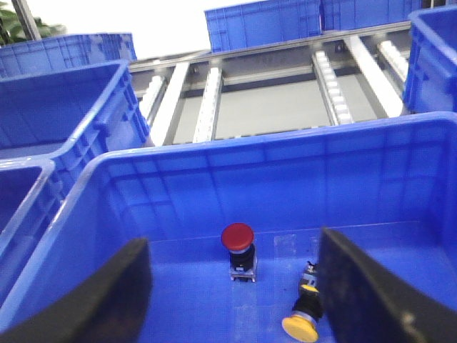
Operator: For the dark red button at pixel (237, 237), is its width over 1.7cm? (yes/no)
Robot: Yes
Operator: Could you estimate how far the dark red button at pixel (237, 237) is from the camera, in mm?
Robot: I'd estimate 401mm.
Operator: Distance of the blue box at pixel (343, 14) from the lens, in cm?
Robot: I'd say 148.7cm.
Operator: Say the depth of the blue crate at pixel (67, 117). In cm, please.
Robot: Roughly 76.5cm.
